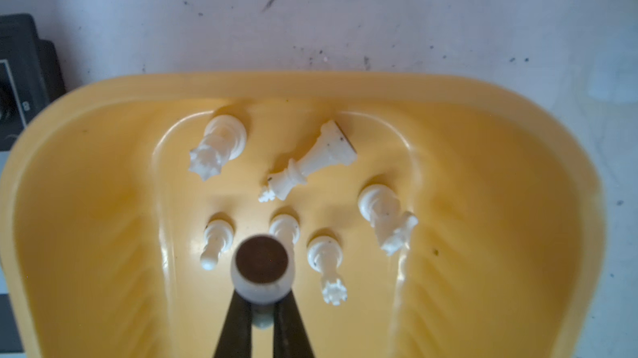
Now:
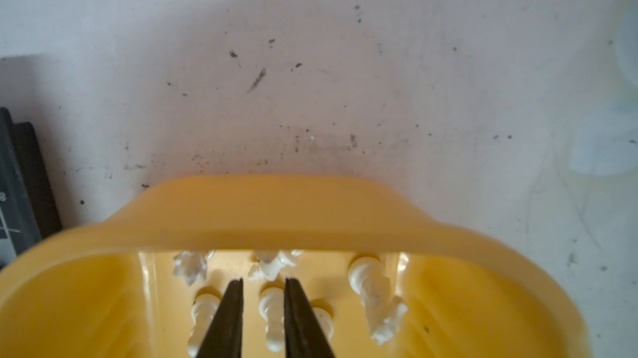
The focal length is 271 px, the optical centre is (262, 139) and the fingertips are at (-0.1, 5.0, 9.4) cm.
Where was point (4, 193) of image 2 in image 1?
[28, 102]
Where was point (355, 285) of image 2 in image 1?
[365, 210]
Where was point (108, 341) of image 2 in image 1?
[124, 255]
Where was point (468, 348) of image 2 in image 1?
[478, 257]
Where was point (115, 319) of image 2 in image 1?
[131, 236]
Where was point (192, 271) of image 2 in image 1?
[208, 162]
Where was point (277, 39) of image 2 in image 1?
out of view
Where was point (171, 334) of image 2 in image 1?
[184, 261]
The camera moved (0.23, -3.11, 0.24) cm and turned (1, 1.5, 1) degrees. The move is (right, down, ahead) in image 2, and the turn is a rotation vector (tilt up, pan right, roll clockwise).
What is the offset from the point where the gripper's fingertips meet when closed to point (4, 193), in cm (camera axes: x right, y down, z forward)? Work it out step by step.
Same point in image 1: (28, 102)
Lens distortion: small
With the camera's turn undone = (28, 102) rotated by (-1, -1.5, -1) degrees = (15, 110)
Parallax in y = 110 - 193 = -83 px
Pixels from centre = 110 - 139 = -29 px
Depth = (focal length * move down - pixels from centre * move ahead) / parallax = (271 * (-3.11) - (-29) * 0.24) / (-83) = (-842.81 - (-6.96)) / (-83) = -835.85 / (-83) = 10.1 cm
Right of the camera ~ -9.6 cm
Down from the camera ~ 1.8 cm
Offset = (right, down, depth) - fingertips = (-9.6, 1.8, 10.1) - (-0.1, 5.0, 9.4) = (-9.5, -3.2, 0.7) cm
Between the fingers? no
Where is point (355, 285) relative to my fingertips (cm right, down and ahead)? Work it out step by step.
Same point in image 1: (365, 210)
Lens distortion: small
With the camera's turn undone = (365, 210) rotated by (-1, -1.5, -1) degrees = (359, 213)
Parallax in y = 213 - 285 = -72 px
Pixels from centre = 213 - 139 = 74 px
Depth = (focal length * move down - pixels from centre * move ahead) / parallax = (271 * (-3.11) - 74 * 0.24) / (-72) = (-842.81 - 17.76) / (-72) = -860.57 / (-72) = 12.0 cm
Right of the camera ~ 4.1 cm
Down from the camera ~ 6.0 cm
Offset = (right, down, depth) - fingertips = (4.1, 6.0, 12.0) - (-0.1, 5.0, 9.4) = (4.2, 1.0, 2.6) cm
Between the fingers? no
